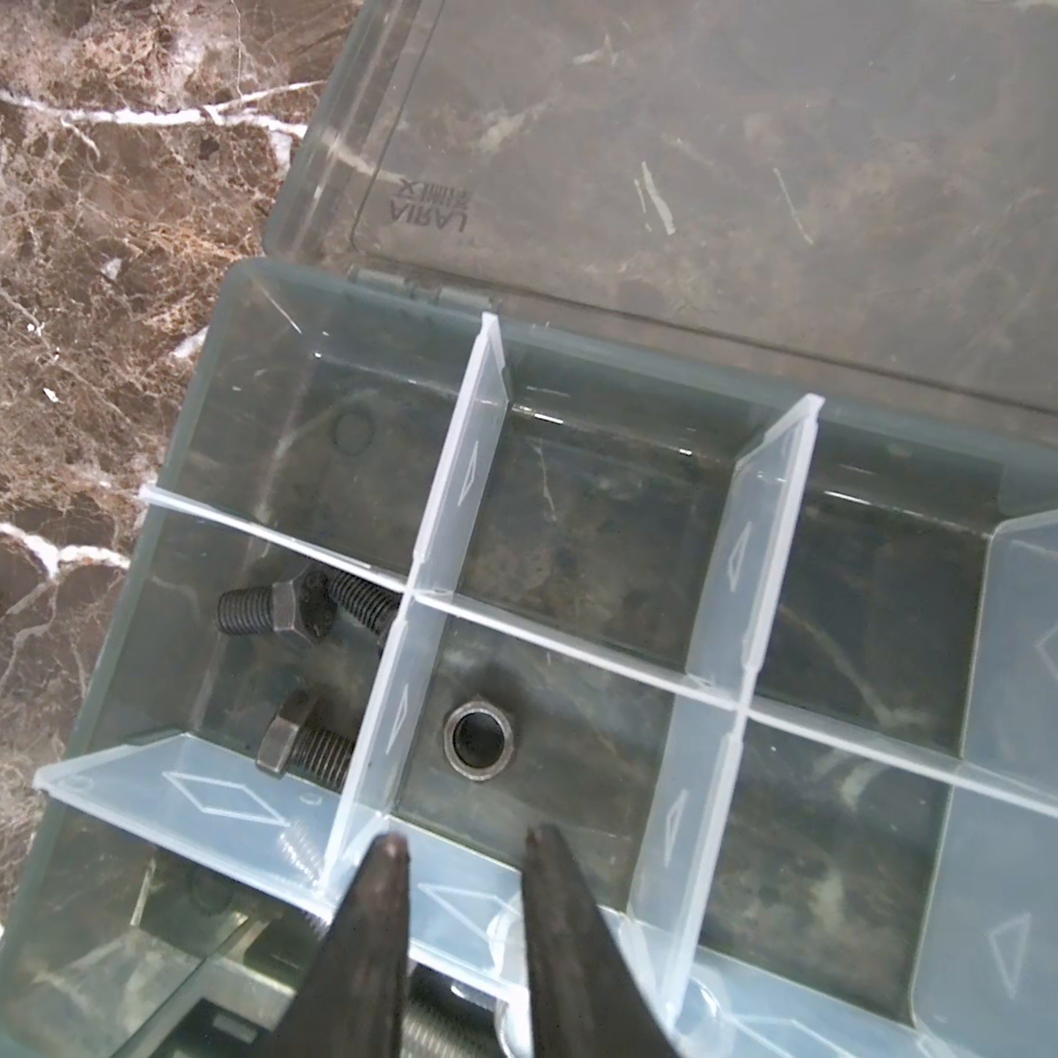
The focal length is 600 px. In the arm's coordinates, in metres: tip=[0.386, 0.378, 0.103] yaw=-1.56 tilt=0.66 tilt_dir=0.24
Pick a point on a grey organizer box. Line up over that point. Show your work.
Grey organizer box: at (840, 648)
Where the gripper would land: (509, 760)
Gap right in the image ≈ 0.093 m
Gap up in the image ≈ 0.030 m
Image right, in the arm's axes = (cos(yaw), sin(yaw)) = (cos(-1.56), sin(-1.56)) = (0.011, -1.000)
Image up, in the arm's axes = (-sin(yaw), cos(yaw)) = (1.000, 0.011)
Move = gap right · image right + gap up · image up = 0.093 · (0.011, -1.000) + 0.030 · (1.000, 0.011) = (0.031, -0.093) m
Target = tip + move = (0.386, 0.378) + (0.031, -0.093) = (0.417, 0.285) m
Distance to move = √(0.031² + (-0.093)²) = 0.098 m
Lined up already (within 0.02 m)? 0.098 ≥ 0.02, so no
